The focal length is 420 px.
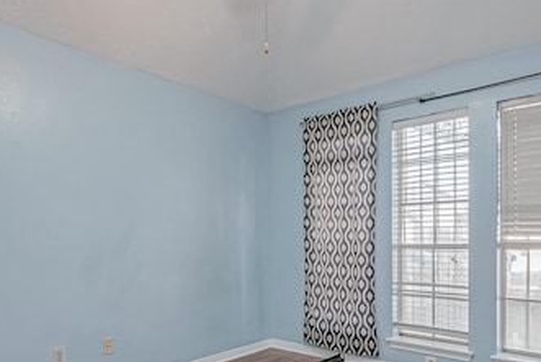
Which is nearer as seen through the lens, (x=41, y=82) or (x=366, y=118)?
(x=41, y=82)

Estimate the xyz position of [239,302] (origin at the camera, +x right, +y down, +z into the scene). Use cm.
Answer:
(-34, 131, 435)

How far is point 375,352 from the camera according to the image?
3764 mm

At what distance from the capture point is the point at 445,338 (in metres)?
3.52

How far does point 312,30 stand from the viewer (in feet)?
12.0

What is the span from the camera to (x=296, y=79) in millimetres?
4229

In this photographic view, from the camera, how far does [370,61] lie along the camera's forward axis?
12.5ft

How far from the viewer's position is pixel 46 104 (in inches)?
121

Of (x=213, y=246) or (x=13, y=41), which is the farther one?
(x=213, y=246)

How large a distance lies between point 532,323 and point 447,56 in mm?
2199

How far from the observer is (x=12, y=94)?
9.51 feet

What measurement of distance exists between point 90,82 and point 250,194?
1.98 metres

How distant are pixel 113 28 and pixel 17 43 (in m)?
0.66

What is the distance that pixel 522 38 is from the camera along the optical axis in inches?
131

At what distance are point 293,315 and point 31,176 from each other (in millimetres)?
2900

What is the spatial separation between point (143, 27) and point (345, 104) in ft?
6.74

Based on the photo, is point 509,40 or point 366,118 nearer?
point 509,40

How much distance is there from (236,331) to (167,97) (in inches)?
95.4

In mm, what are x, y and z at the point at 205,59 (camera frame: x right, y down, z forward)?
(-577, -1015, 3801)

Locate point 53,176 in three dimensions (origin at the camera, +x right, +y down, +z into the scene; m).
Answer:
(-1.58, -0.02, 3.03)

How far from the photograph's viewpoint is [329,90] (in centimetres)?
436

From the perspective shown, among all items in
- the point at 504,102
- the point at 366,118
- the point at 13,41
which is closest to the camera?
the point at 13,41

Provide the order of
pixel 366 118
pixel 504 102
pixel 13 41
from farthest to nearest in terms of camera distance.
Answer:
pixel 366 118
pixel 504 102
pixel 13 41
